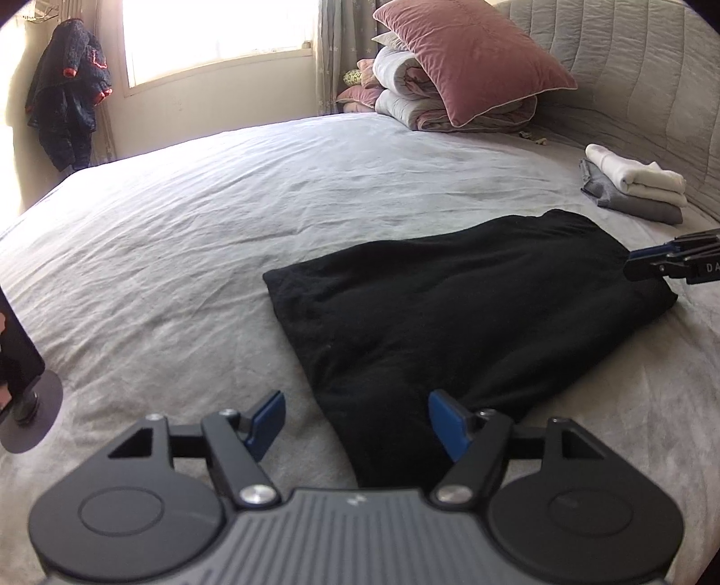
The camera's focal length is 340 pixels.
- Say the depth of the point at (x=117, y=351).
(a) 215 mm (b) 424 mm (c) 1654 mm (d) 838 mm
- (a) 215 mm
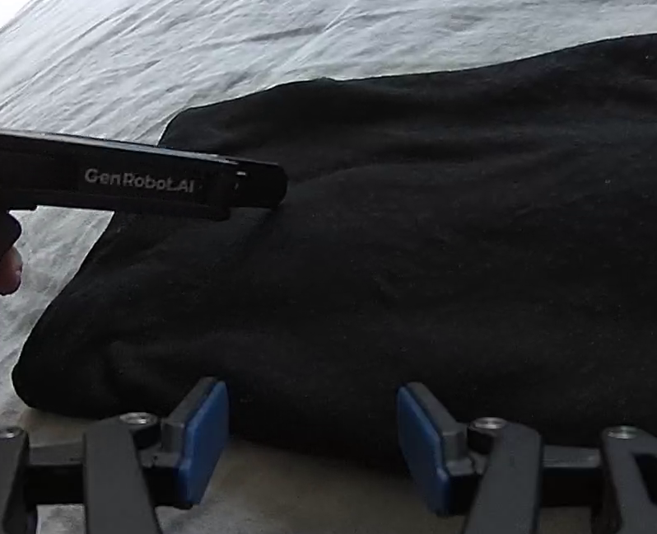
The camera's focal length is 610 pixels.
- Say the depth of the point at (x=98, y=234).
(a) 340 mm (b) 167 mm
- (a) 340 mm
